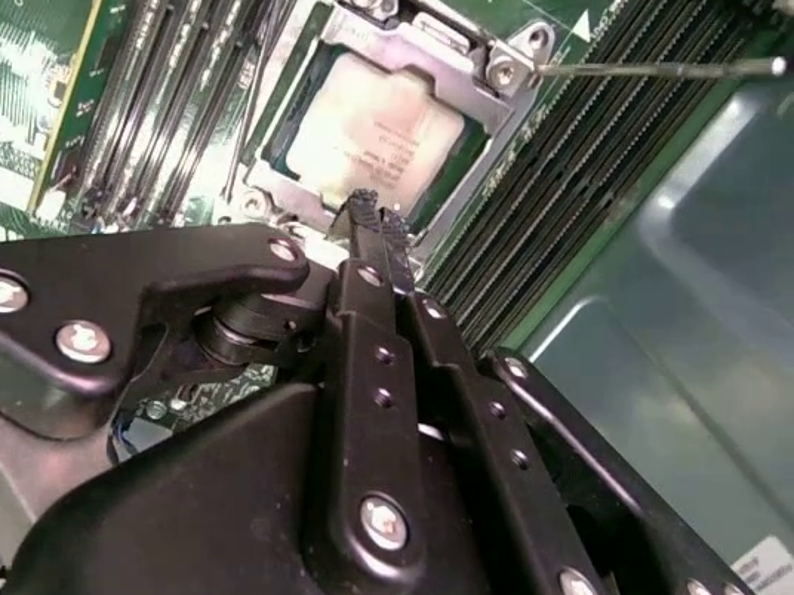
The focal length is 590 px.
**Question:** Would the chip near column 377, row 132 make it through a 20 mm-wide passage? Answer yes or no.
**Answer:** no

